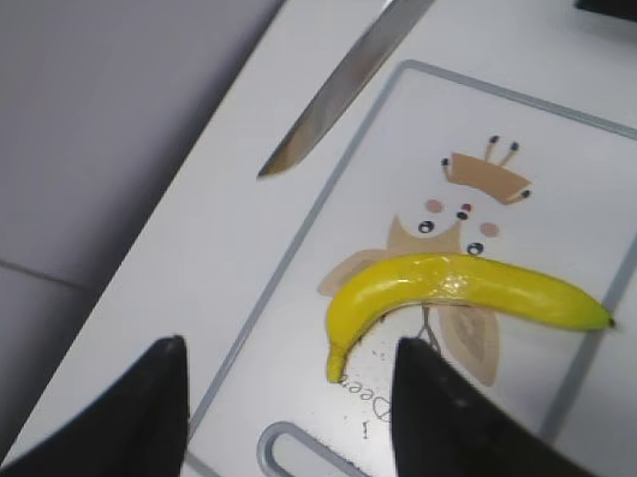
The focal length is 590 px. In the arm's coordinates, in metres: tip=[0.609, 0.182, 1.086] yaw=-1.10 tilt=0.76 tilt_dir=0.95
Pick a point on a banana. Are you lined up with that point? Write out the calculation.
Banana: at (432, 278)
Spot straight below the gripper: (470, 404)
Error right in the image ~ -0.013 m
Error up in the image ~ 0.078 m
Image right, in the arm's axes = (cos(yaw), sin(yaw)) = (cos(-1.10), sin(-1.10)) = (0.454, -0.891)
Image up, in the arm's axes = (-sin(yaw), cos(yaw)) = (0.891, 0.454)
Move = error right * image right + error up * image up = -0.013 * (0.454, -0.891) + 0.078 * (0.891, 0.454) = (0.064, 0.047) m
Target = tip + move = (0.609, 0.182) + (0.064, 0.047) = (0.673, 0.229) m
Distance to move = sqrt(0.064**2 + 0.047**2) = 0.079 m
Lined up (within 0.02 m)? 0.079 >= 0.02, so no
